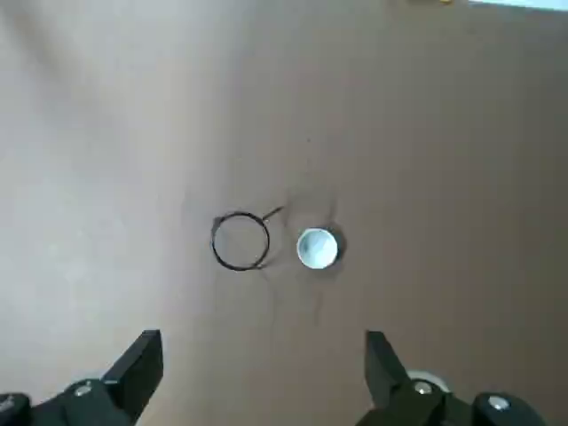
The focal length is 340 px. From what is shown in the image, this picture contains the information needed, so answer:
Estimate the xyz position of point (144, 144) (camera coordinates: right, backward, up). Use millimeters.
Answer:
(-242, -589, 121)

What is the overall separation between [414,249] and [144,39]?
586 mm

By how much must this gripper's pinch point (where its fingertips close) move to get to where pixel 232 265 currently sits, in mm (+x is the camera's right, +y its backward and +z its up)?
(-82, -440, -34)

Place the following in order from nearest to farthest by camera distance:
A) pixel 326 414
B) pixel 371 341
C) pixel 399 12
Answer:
pixel 371 341
pixel 399 12
pixel 326 414

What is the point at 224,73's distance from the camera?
58.0 centimetres

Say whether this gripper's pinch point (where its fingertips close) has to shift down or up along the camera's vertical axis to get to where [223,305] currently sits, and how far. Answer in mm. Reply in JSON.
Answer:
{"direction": "down", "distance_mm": 105}

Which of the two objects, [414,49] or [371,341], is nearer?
[371,341]

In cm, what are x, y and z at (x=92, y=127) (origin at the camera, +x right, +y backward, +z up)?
(-33.2, -58.8, 15.0)

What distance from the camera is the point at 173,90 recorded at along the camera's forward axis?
583 mm

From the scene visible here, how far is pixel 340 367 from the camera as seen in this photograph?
60.2cm

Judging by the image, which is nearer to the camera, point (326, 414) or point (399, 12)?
point (399, 12)

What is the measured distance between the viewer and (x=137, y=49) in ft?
1.904

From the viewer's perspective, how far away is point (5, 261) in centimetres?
60.1

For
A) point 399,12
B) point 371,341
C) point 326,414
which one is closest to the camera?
point 371,341

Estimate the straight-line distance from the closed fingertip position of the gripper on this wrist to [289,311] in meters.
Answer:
0.458

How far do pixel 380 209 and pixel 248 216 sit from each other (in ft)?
0.740

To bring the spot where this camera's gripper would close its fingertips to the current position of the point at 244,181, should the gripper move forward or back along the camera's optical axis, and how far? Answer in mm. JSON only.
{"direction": "forward", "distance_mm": 434}

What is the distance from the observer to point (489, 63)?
571 millimetres

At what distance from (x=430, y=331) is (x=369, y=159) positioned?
31.9cm

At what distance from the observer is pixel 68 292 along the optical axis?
60.2 cm

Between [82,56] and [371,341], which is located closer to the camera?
[371,341]

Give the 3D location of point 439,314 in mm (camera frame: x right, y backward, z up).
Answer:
(269, -596, -175)

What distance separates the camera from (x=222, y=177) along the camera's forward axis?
1.935ft

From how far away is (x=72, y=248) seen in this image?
599 mm

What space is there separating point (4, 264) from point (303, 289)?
1.734 feet

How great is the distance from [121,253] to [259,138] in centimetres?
31.4

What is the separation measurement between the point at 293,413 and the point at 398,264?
323mm
